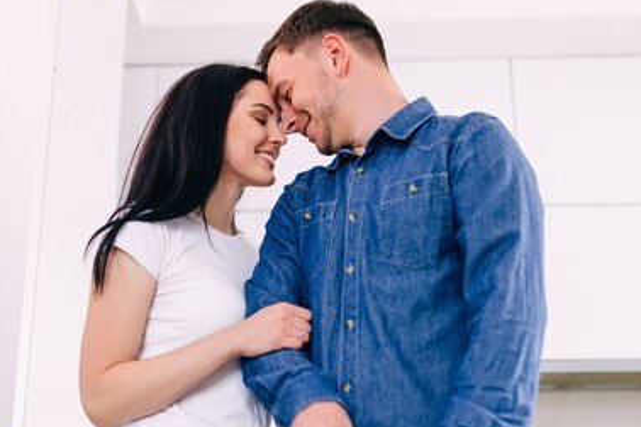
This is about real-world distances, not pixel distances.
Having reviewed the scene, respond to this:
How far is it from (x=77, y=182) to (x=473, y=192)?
1.10 m

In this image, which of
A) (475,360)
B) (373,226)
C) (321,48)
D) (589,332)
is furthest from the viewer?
(589,332)

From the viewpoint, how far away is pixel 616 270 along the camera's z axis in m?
2.66

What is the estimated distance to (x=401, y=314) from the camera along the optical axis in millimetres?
1134

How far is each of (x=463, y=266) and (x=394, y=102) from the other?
356mm

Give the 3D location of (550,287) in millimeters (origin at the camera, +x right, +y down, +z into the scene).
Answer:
(649, 209, 2630)

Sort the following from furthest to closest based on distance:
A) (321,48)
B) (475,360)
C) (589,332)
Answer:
1. (589,332)
2. (321,48)
3. (475,360)

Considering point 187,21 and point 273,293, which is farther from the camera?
point 187,21

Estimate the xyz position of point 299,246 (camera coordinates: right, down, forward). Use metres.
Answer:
(-0.03, 0.05, 1.30)

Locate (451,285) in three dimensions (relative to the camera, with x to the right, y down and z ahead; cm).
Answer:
(16, 9, 115)

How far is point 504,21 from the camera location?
2.68m

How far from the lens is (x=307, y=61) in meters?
1.44

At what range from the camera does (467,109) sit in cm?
283

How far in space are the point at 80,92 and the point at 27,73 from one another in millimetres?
234

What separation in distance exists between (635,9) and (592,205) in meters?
0.57

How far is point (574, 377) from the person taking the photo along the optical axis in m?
2.71

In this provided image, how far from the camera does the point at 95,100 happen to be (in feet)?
7.00

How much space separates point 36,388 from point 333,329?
74cm

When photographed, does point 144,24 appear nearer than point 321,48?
No

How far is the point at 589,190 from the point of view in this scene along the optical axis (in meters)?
2.75

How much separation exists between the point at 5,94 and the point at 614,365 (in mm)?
1745

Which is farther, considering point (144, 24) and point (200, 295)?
point (144, 24)

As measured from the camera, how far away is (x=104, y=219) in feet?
7.23
